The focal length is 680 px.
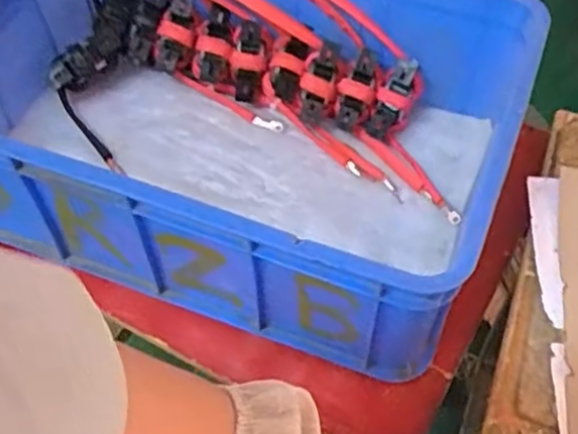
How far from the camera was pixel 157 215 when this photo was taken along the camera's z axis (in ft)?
2.02

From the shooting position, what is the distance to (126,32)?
2.972ft

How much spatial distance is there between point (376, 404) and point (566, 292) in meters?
0.23

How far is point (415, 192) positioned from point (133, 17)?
42.6 centimetres

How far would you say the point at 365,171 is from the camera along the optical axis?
2.796ft

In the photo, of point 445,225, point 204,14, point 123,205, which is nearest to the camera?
point 123,205

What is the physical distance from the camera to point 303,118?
87.2 centimetres

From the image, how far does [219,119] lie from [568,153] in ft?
1.44

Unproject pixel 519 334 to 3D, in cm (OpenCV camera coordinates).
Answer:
(23.6, 12.0, 67.1)

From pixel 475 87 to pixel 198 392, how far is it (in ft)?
2.20

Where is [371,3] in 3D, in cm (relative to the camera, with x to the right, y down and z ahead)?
(10.2, -25.7, 83.4)

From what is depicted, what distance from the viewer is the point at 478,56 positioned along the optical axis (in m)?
0.84

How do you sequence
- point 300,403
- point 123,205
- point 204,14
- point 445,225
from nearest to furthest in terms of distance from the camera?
point 300,403 → point 123,205 → point 445,225 → point 204,14

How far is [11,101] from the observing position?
33.96 inches

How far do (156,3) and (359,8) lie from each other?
0.26 m

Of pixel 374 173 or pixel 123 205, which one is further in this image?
pixel 374 173

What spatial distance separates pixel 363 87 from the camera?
0.85 m

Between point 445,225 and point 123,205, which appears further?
point 445,225

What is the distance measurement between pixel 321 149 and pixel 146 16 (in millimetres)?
280

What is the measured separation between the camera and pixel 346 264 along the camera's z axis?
1.817 feet

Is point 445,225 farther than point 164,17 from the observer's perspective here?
No

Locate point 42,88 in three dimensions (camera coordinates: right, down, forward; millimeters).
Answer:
(-295, -154, 860)

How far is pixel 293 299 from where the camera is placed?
657 mm
